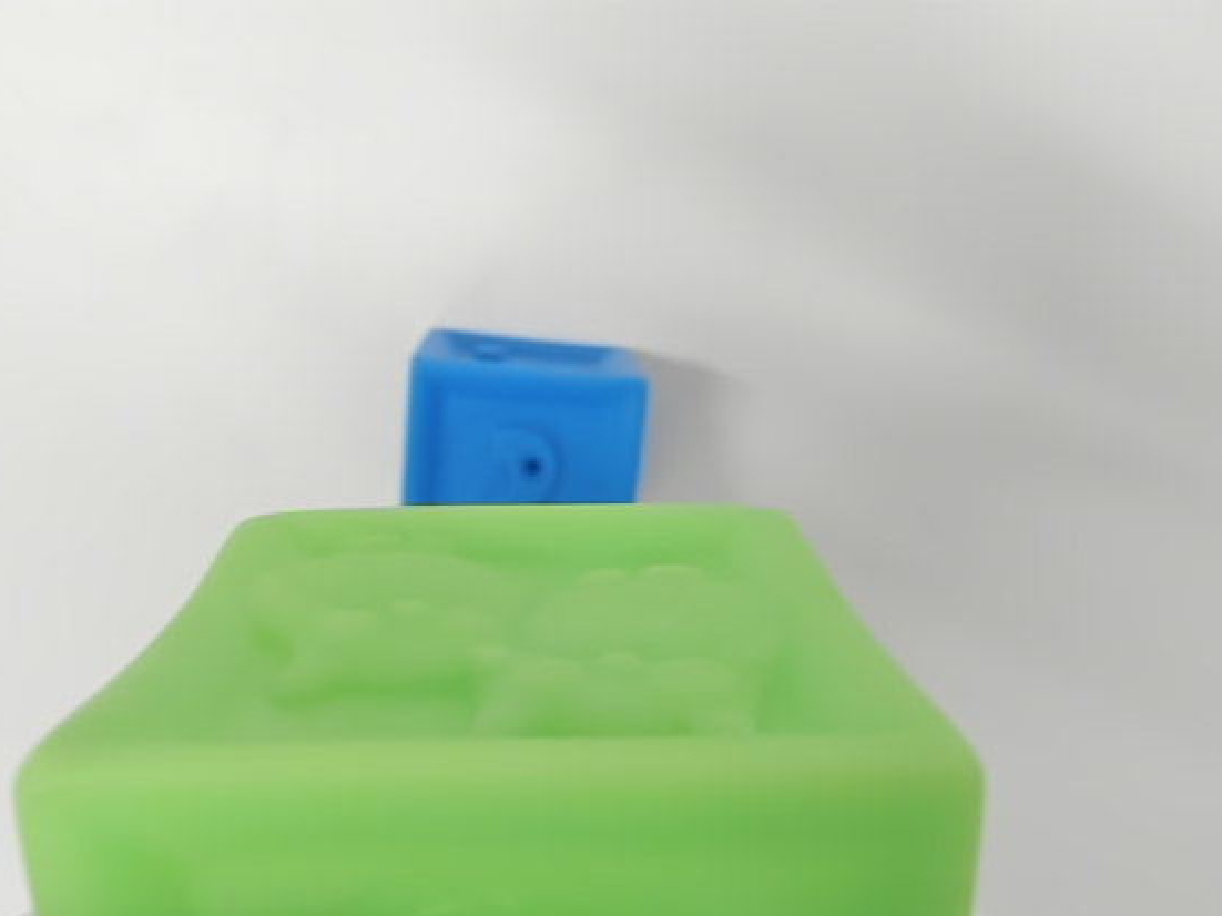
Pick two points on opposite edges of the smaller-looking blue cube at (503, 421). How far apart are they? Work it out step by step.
Actual size ≈ 5.4 cm
Edge pixels: (406, 416), (643, 430)
Size in pixels = sqrt((643 - 406)^2 + (430 - 416)^2) = 237 px
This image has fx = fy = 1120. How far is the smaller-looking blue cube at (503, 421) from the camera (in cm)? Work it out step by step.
Distance = focal length * actual size / size in pixels = 1120 * 5.4 / 237 = 25.5 cm
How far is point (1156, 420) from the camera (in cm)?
30.6
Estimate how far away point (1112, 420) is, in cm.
30.6
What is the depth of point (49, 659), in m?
0.328
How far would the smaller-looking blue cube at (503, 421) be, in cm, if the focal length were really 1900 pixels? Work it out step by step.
Distance = focal length * actual size / size in pixels = 1900 * 5.4 / 237 = 43.3 cm
